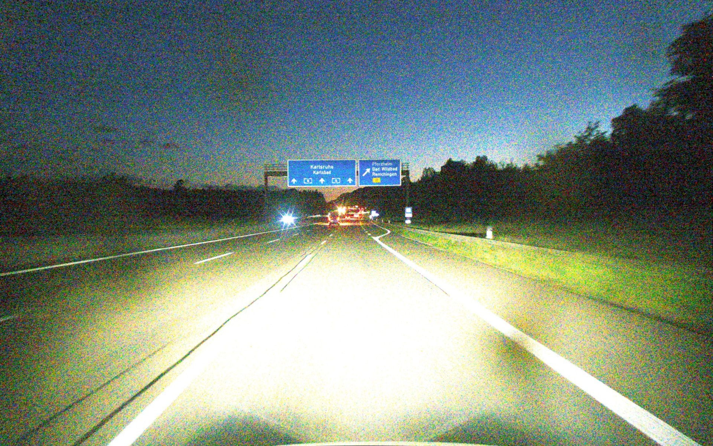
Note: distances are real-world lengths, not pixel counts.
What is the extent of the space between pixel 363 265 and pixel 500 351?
12270mm

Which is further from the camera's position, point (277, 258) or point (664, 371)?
point (277, 258)

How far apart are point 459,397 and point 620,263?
10240 mm

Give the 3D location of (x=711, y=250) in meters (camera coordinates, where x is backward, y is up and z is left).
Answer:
(-12.85, -0.63, -7.48)

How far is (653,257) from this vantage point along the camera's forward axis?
13329 mm

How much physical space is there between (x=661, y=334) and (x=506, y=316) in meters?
2.26

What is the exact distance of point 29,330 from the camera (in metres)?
7.77

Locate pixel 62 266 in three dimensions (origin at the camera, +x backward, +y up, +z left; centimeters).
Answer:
(-1720, -129, 859)

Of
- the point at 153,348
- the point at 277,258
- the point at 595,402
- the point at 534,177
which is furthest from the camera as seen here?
the point at 534,177

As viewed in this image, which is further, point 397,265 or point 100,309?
point 397,265

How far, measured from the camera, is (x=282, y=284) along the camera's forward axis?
13280mm

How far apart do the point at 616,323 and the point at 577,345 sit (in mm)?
1836

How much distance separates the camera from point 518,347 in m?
7.14

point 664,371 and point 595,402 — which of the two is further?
point 664,371

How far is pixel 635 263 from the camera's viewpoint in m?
12.9

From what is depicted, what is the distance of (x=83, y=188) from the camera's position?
79845 mm

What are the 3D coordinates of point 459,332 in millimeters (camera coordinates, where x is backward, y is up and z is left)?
(-8134, -1454, -1318)

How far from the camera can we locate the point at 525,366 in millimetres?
6298

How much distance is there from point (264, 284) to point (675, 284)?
27.5 feet

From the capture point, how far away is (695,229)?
15.9m

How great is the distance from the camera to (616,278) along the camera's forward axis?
45.0 ft

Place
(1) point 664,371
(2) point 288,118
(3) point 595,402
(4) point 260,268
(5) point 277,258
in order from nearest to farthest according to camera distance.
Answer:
(3) point 595,402 → (1) point 664,371 → (4) point 260,268 → (5) point 277,258 → (2) point 288,118

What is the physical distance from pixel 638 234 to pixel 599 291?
553cm
